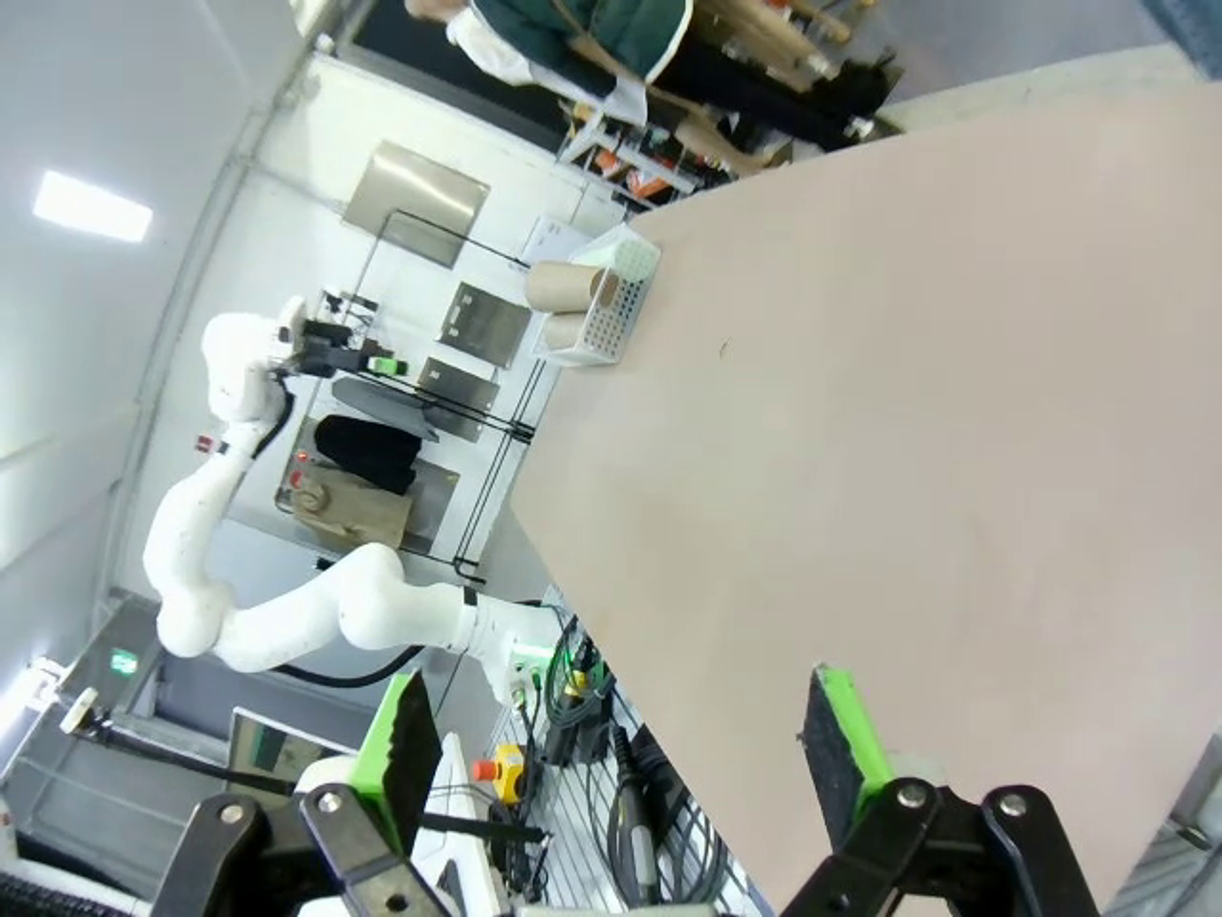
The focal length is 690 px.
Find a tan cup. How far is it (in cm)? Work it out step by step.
Location: (558, 285)
Edge pixels: (571, 264), (571, 312)
Apparent size = 312 - 264 = 48 px
True size ~ 7.3 cm
Depth = focal length * true size / apparent size = 690 * 7.3 / 48 = 104.9 cm
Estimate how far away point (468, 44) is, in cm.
208.0
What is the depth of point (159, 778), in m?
2.885
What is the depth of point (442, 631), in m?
1.088
